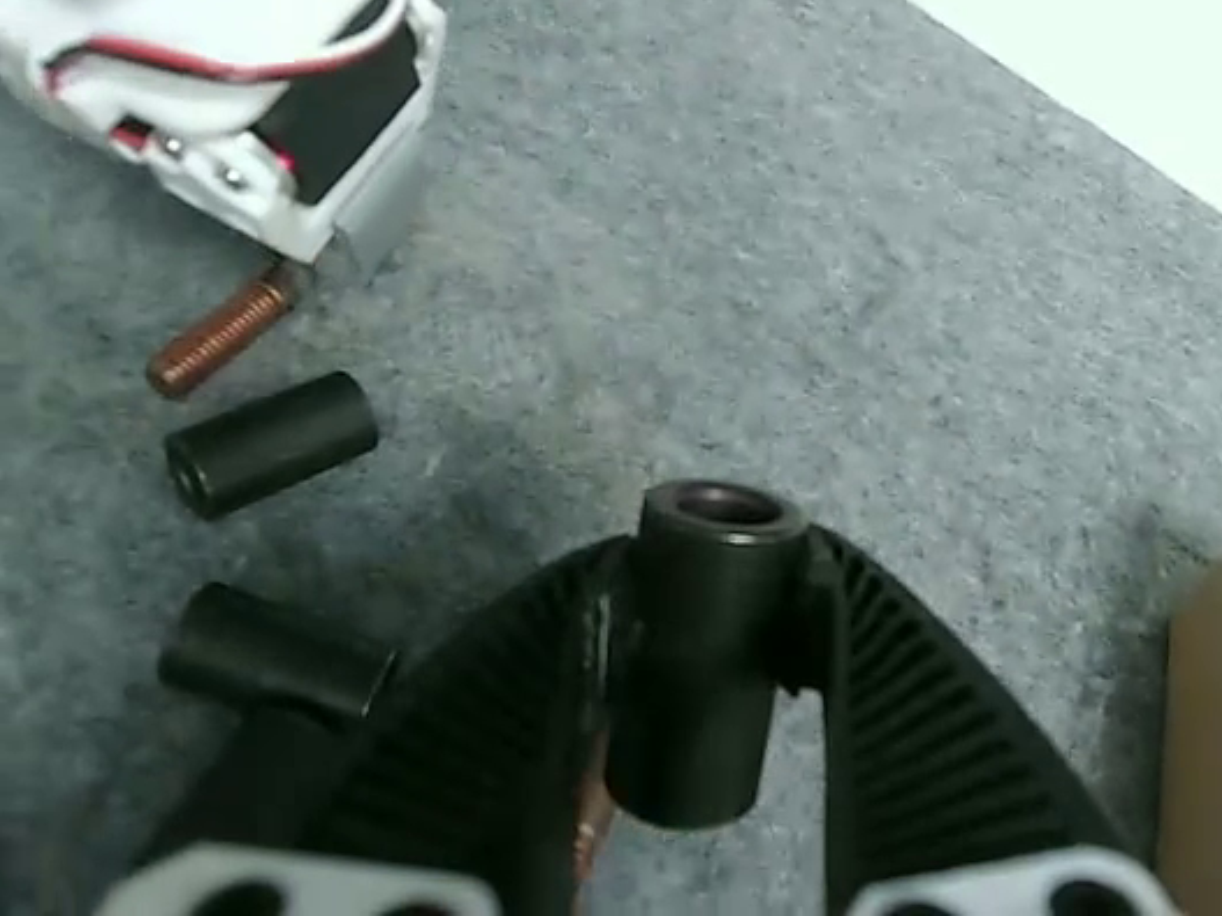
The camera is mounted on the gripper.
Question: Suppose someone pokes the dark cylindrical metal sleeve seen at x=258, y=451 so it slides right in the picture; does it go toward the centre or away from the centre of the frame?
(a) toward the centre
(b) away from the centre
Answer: (a) toward the centre

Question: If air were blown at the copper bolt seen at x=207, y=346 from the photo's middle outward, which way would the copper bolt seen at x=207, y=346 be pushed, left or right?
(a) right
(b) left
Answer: (b) left

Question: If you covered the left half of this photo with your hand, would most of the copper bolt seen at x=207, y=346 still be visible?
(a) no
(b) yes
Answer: (a) no

